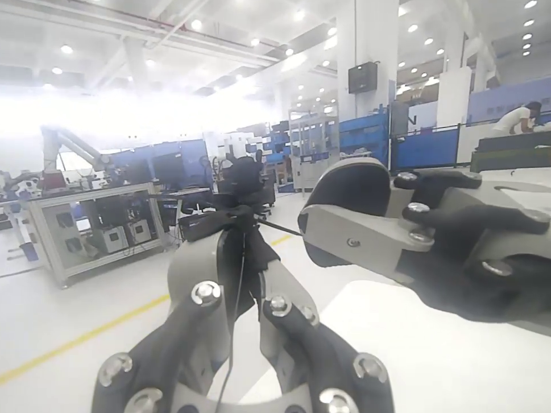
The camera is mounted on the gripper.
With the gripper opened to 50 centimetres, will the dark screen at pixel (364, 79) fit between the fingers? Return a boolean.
false

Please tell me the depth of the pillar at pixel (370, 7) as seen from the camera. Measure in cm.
Looks like 614.0 centimetres.

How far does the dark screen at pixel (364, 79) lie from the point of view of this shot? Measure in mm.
I'd say 6304 millimetres.

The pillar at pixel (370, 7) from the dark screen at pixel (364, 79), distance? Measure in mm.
1653 millimetres or so.

